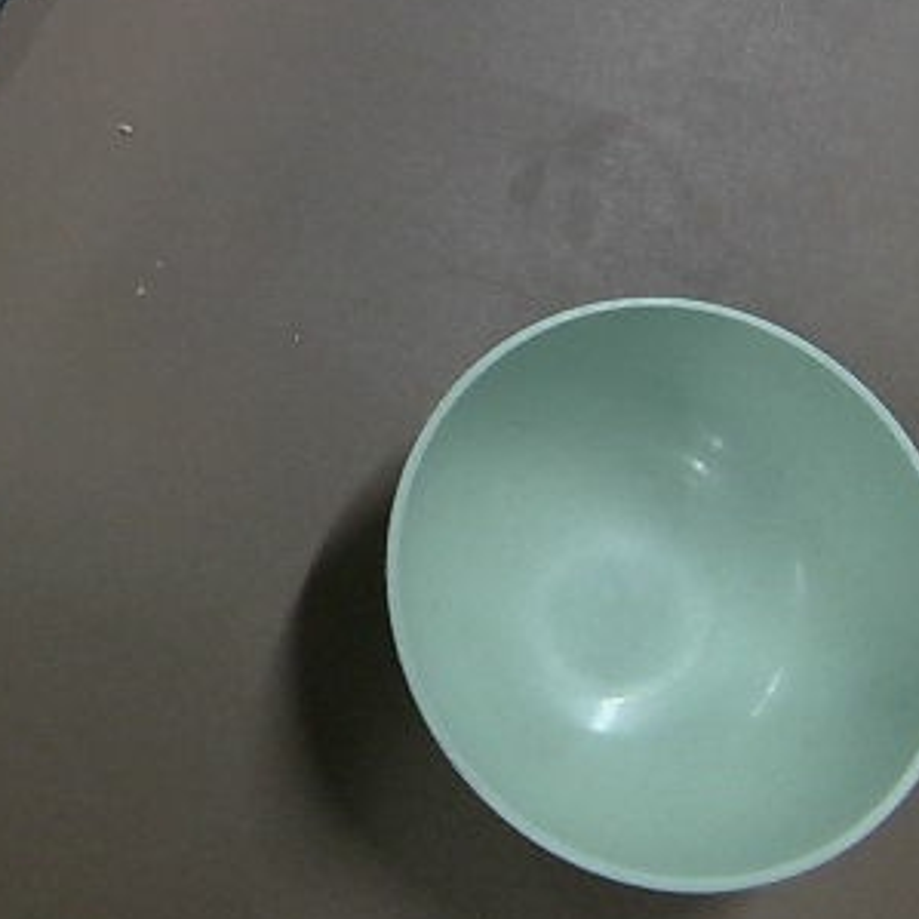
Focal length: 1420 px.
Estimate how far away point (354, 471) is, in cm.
38.9
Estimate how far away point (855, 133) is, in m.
0.42
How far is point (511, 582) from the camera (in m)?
0.37
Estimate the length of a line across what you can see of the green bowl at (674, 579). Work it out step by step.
Actual size ≈ 13.4 cm
Opposite edges: (676, 299), (676, 889)
Apparent size = 889 - 299 = 590 px
